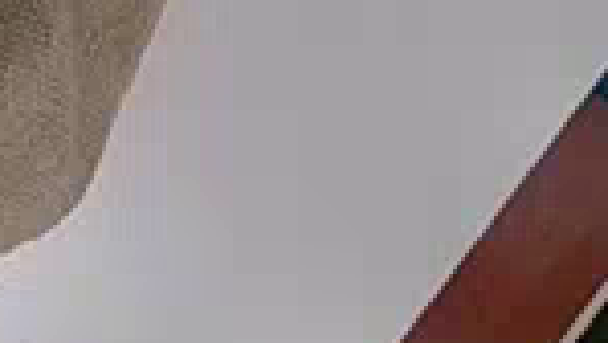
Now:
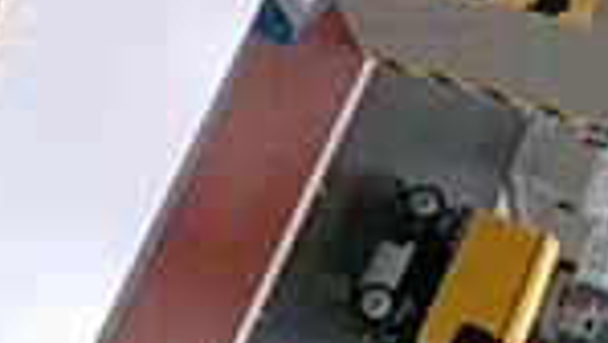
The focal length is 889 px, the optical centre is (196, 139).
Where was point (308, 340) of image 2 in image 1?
out of view
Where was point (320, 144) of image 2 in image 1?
out of view
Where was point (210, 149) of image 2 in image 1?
[506, 208]
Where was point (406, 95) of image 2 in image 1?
out of view
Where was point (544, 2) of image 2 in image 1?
out of view
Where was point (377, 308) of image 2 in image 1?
out of view
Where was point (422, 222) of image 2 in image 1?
out of view
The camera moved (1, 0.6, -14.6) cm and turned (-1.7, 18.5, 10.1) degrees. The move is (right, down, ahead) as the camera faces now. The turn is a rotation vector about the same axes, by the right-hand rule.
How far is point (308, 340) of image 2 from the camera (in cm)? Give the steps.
In image 1: out of view, so can't triangulate
Depth: about 380.3 cm
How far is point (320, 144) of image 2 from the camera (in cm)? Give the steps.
In image 1: out of view, so can't triangulate
Depth: about 318.1 cm
